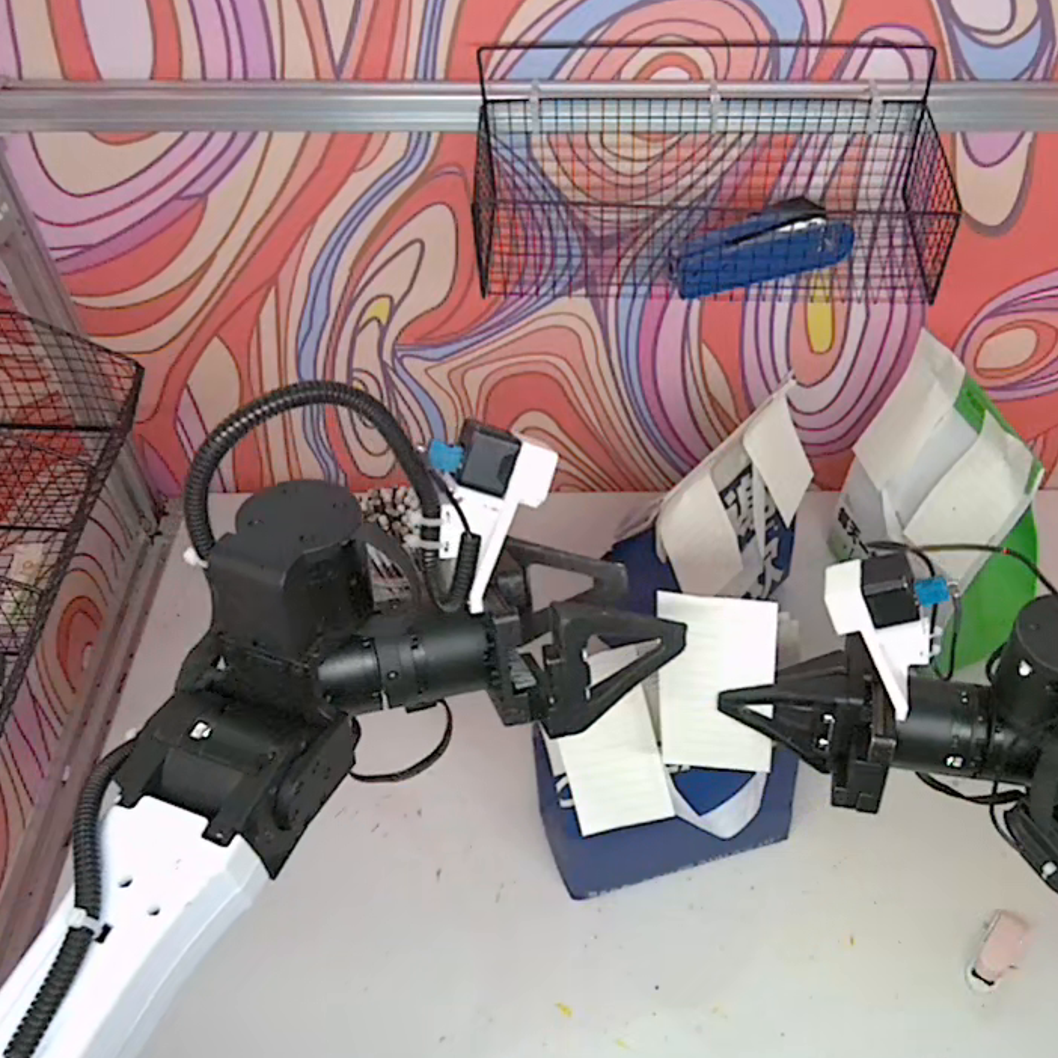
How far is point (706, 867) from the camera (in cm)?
94.6
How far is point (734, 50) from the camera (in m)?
0.908
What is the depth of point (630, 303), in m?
1.092
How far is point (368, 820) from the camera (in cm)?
98.3
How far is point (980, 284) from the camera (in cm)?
105.4
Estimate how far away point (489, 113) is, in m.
0.890
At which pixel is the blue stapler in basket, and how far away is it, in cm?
(796, 232), 90.2 cm
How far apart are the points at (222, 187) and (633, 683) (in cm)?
68.9
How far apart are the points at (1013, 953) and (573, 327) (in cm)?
70.3
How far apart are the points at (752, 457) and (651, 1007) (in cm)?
46.4
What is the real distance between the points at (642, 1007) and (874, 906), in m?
0.215
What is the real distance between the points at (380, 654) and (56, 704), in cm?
69.3
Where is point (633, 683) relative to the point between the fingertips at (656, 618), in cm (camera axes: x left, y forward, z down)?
1.3, -5.3, 3.2
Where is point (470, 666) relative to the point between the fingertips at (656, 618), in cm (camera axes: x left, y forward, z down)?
9.6, -4.8, 2.4
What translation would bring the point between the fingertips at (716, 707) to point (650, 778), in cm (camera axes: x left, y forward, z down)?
3.8, 12.2, 6.2
